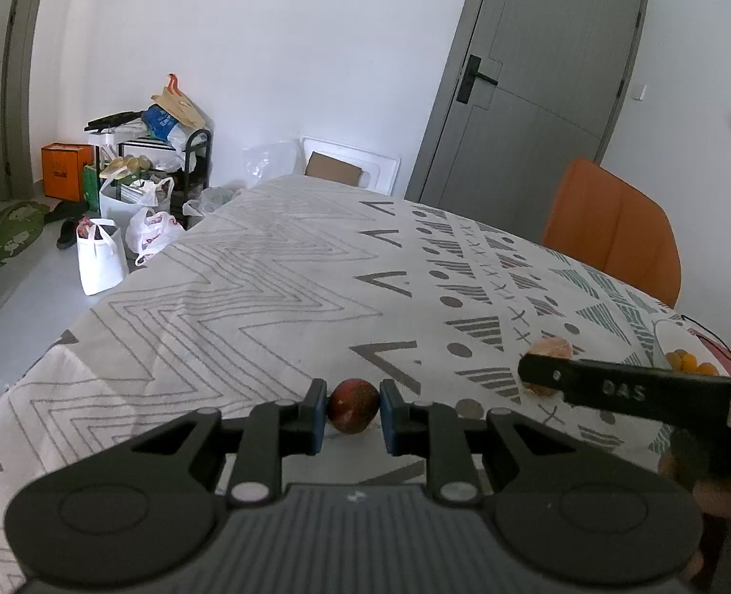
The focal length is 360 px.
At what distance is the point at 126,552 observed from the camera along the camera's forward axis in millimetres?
35

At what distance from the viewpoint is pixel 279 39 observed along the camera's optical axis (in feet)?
4.24

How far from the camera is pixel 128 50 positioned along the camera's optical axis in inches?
49.42

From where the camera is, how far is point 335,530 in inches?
1.92

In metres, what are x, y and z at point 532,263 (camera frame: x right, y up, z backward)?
(0.207, 0.041, -0.407)

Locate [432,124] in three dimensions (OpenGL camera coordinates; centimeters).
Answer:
(30.7, 78.2, -146.2)

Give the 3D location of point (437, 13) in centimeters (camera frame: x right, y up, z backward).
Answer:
(32.7, 124.6, -117.5)

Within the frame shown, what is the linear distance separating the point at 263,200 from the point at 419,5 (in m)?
1.47

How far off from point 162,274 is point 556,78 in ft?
5.82

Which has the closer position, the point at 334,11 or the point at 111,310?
the point at 111,310

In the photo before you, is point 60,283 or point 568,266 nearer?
point 568,266

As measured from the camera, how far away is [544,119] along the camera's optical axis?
137.8 centimetres

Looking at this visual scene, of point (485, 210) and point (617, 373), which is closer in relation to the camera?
point (617, 373)

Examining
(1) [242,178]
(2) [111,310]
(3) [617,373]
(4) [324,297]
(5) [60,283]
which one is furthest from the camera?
(1) [242,178]

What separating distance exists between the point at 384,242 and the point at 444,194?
1417mm

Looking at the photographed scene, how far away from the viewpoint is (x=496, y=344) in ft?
0.82

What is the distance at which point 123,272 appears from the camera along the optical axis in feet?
3.85

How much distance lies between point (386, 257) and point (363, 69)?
1.43 meters

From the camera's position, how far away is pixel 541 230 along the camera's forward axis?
1.67 meters

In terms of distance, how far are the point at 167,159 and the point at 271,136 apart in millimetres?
518

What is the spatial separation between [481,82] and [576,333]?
147.2cm

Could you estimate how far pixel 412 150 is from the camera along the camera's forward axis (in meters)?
1.55

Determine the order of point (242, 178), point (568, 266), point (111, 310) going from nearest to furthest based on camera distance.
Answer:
point (111, 310) < point (568, 266) < point (242, 178)
